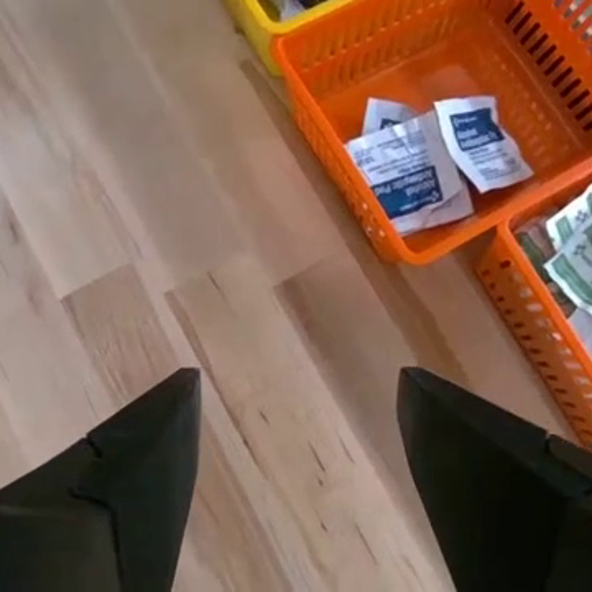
Question: displacement to the orange tray near 581,68, fingertip origin, gripper axes
Answer: 5.9 inches right, 2.7 inches up, 7.3 inches forward.

